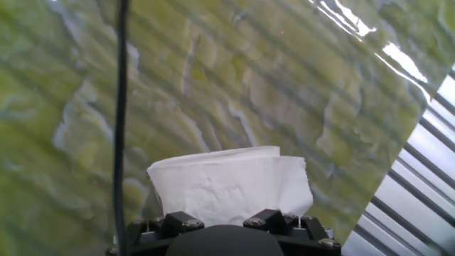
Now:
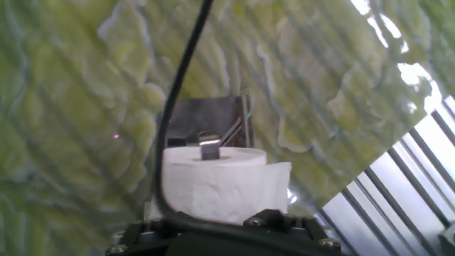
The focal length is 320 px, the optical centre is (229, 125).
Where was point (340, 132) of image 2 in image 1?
[336, 169]
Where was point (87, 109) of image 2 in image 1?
[65, 230]
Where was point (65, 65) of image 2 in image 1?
[28, 190]
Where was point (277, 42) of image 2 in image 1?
[248, 96]
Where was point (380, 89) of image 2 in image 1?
[364, 113]
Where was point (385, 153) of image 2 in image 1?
[386, 176]
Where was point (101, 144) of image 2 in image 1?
out of view
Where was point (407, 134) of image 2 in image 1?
[403, 150]
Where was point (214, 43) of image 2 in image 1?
[183, 117]
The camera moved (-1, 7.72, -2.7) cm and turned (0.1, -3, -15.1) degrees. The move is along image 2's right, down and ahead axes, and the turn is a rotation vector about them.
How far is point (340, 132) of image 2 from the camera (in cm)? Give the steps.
In image 1: (336, 169)
Lens distortion: small
Corrected for the turn = (336, 169) rotated by (-0.1, 3, 15.1) degrees = (339, 199)
Disparity in y = 199 − 132 = 67 px
Pixels from centre = 199 − 125 = 74 px
Depth = (focal length × move down − pixels from centre × move ahead) ÷ disparity = (320 × 7.72 − 74 × (-2.7)) ÷ 67 = (2470.4 − (-199.8)) ÷ 67 = 2670.2 ÷ 67 = 39.9 cm
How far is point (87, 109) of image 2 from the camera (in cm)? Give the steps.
In image 1: (65, 230)
Lens distortion: small
Corrected for the turn = (65, 230) rotated by (-0.1, 3, 15.1) degrees = (64, 185)
Disparity in y = 185 − 109 = 76 px
Pixels from centre = 185 − 125 = 60 px
Depth = (focal length × move down − pixels from centre × move ahead) ÷ disparity = (320 × 7.72 − 60 × (-2.7)) ÷ 76 = (2470.4 − (-162)) ÷ 76 = 2632.4 ÷ 76 = 34.6 cm
